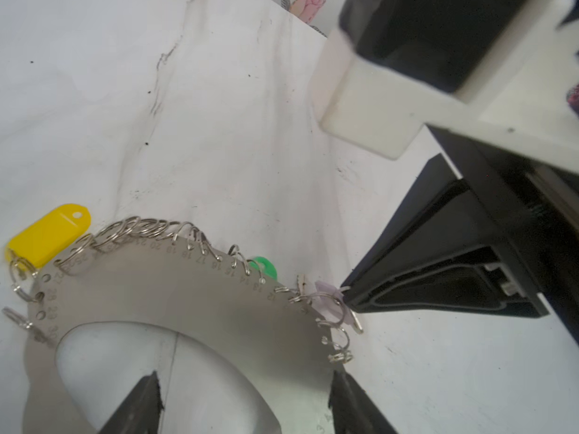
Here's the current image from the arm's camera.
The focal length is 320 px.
* **width (the yellow tag):** 2.3 cm.
